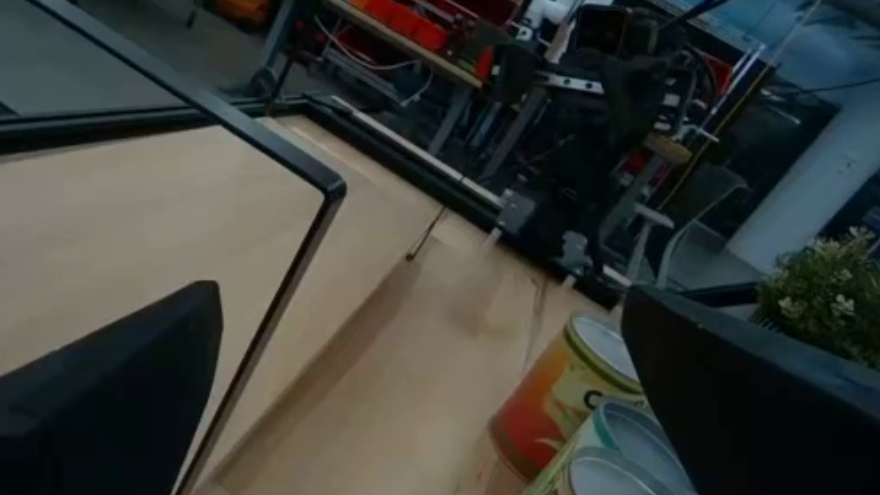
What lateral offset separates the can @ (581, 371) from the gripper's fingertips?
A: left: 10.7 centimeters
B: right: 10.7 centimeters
B
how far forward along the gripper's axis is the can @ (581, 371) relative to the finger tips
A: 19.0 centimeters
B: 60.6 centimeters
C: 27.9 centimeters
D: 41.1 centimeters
A
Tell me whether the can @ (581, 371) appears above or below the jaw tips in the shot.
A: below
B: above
A
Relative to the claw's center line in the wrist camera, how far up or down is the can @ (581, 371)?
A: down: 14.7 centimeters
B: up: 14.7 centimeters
A
